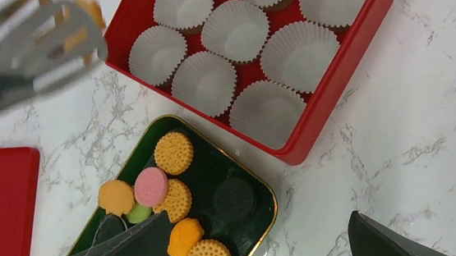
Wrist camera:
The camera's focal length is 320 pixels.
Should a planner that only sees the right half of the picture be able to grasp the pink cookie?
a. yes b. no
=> b.
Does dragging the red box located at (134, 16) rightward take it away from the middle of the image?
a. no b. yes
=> a.
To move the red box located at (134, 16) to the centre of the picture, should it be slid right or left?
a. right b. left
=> a.
